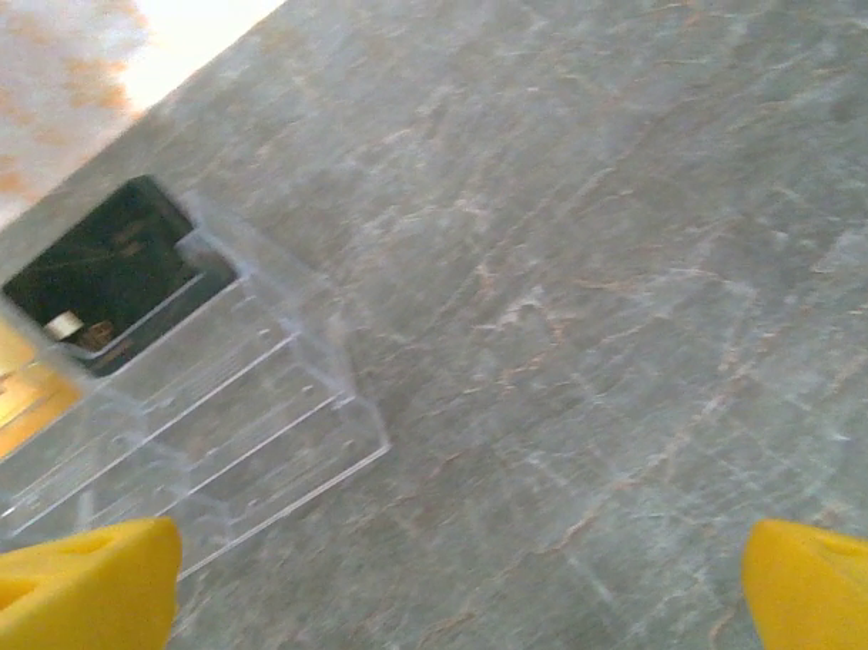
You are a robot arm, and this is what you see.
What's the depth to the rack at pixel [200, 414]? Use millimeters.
316

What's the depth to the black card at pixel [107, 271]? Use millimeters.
221

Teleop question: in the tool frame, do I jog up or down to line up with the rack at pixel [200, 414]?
down

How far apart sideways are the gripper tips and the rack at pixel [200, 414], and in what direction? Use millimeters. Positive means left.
+150

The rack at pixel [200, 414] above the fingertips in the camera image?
yes

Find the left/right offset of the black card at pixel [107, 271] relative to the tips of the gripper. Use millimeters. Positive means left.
+142

